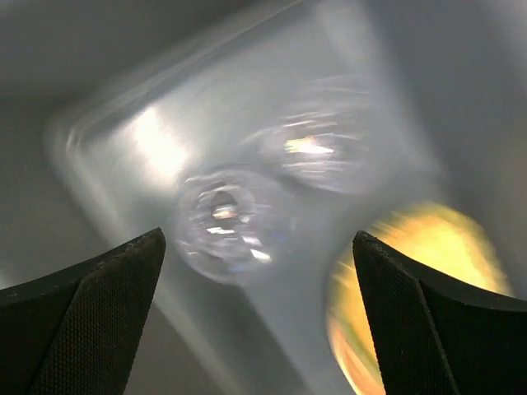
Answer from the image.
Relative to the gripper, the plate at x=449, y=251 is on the right.
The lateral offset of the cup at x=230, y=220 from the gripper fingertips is 37 millimetres left.
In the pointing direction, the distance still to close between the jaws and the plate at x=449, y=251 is 104 millimetres.
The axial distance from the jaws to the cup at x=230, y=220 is 116 millimetres.
